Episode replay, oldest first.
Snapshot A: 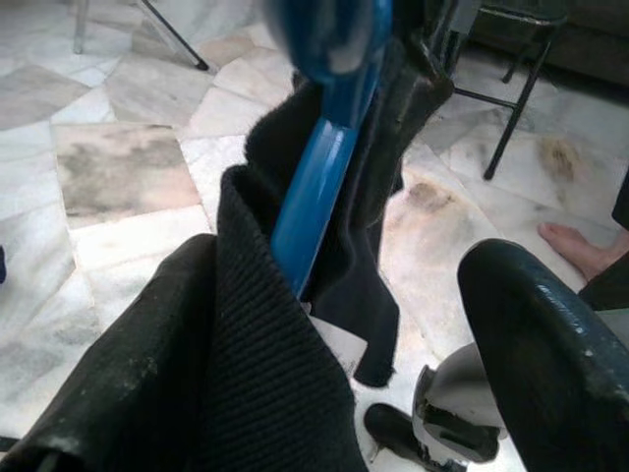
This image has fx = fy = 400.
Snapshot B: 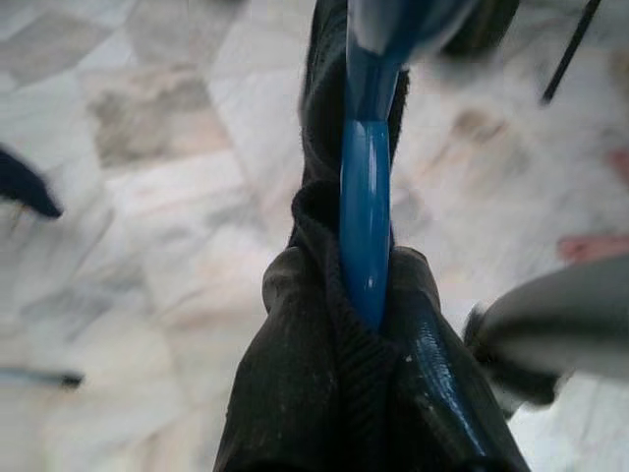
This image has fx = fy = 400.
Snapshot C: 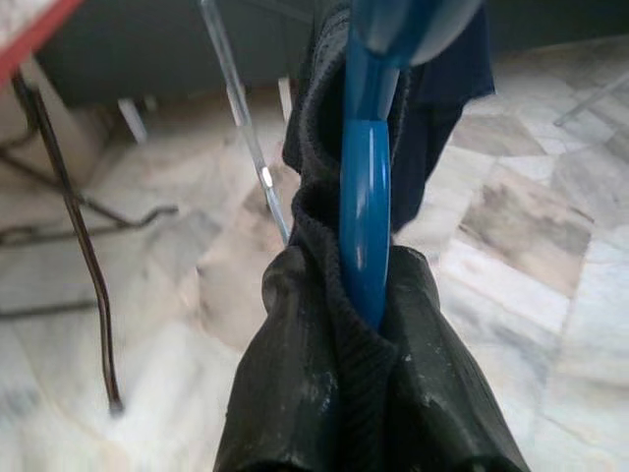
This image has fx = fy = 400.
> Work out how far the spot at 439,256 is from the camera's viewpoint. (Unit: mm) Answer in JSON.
{"value_mm": 1001}
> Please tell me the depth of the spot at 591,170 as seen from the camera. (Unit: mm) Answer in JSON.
{"value_mm": 1161}
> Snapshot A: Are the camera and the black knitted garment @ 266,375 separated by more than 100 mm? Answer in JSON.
{"value": false}
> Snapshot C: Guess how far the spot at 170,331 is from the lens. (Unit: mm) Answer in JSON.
{"value_mm": 913}
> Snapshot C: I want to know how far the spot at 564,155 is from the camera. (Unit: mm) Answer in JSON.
{"value_mm": 1218}
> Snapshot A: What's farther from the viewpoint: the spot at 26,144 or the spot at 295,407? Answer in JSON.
{"value": "spot at 26,144"}
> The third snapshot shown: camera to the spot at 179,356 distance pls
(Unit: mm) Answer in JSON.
{"value_mm": 871}
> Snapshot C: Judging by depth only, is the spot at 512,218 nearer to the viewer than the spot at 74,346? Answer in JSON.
{"value": false}
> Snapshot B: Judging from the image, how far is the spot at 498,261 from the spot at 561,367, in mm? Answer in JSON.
{"value_mm": 546}
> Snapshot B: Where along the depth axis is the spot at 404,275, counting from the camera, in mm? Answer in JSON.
{"value_mm": 75}
